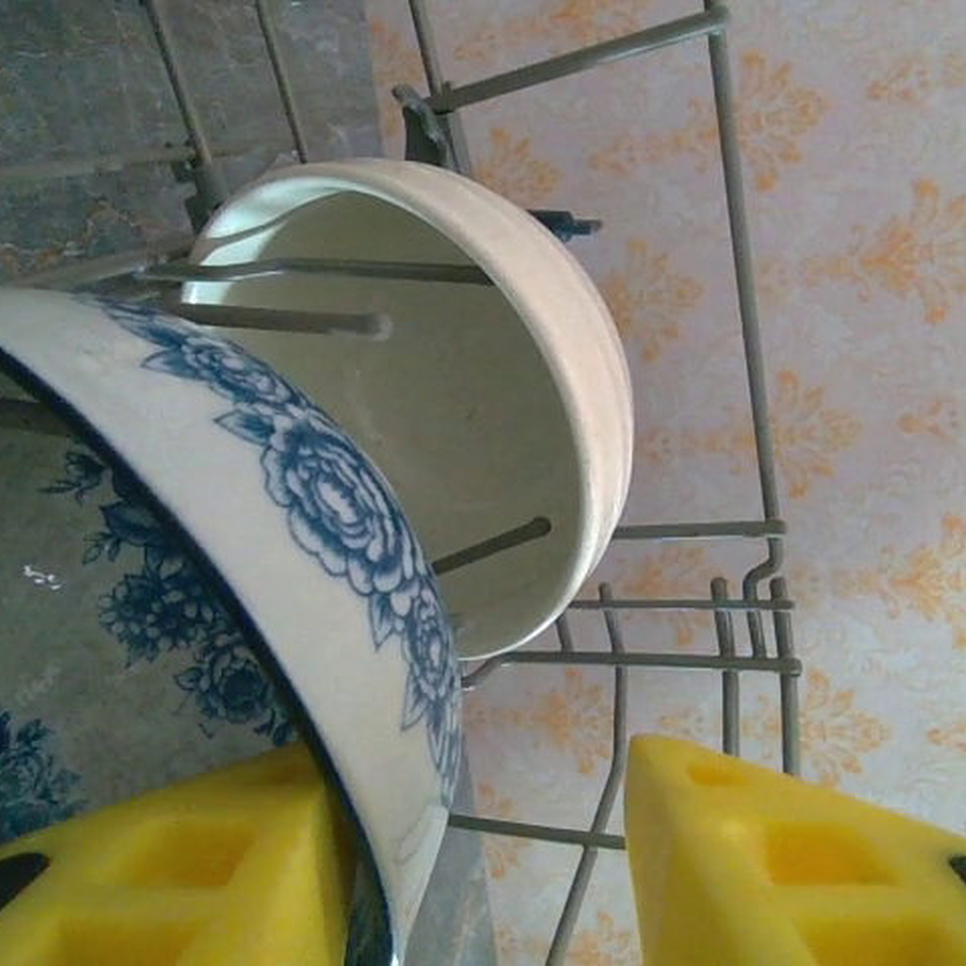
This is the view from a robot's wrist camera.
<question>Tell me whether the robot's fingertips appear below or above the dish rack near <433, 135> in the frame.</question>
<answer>below</answer>
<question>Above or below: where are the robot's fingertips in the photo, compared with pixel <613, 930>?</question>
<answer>above</answer>
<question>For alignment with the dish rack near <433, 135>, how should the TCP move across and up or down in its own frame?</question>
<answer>1.8 cm left; 6.2 cm up</answer>
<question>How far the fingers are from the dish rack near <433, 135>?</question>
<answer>19.3 cm</answer>
